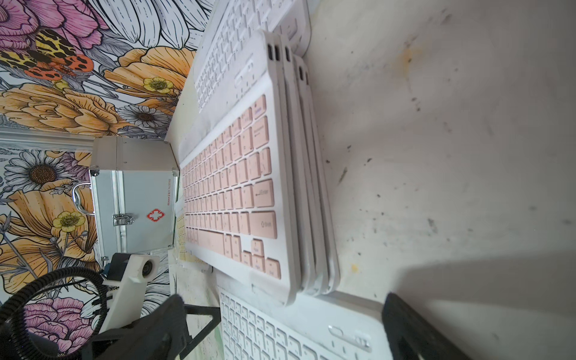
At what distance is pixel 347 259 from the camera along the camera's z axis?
0.404 feet

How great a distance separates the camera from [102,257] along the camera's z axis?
0.495m

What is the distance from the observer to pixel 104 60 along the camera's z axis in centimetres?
36.8

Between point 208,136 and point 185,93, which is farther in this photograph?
point 185,93

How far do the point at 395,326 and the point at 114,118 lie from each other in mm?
728

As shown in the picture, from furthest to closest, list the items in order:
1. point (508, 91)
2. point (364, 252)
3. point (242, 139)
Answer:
point (242, 139) > point (364, 252) > point (508, 91)

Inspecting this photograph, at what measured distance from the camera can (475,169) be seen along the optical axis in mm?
76

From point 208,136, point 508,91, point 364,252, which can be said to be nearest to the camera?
point 508,91

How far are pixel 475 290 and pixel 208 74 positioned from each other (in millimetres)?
338

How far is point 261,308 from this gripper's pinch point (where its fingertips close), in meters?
0.129

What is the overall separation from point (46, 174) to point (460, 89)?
910 mm

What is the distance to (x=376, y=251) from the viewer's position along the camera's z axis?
0.108 m

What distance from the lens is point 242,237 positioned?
0.148 m

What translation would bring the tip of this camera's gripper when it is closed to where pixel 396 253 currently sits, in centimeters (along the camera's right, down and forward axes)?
(5.6, -2.1, 0.5)

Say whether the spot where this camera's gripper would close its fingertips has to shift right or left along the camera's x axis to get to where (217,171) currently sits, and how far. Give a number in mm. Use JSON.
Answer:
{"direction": "left", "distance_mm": 60}

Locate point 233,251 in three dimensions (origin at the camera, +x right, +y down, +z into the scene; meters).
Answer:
(-0.039, 0.046, 0.157)

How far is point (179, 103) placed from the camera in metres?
0.471

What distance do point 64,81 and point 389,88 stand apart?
59.9 centimetres

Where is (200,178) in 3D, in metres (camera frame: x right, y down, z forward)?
(-0.089, -0.010, 0.219)

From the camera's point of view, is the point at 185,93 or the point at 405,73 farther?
the point at 185,93

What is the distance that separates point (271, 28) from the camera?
16.9 centimetres

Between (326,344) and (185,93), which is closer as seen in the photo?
(326,344)

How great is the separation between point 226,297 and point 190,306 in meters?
0.067

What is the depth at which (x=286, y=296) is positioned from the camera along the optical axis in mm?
107

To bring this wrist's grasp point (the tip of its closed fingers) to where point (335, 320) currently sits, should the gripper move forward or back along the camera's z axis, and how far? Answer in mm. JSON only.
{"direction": "forward", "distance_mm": 37}

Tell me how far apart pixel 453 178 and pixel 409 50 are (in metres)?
0.057

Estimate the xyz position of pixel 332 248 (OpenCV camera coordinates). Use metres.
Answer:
(0.031, 0.035, 0.126)
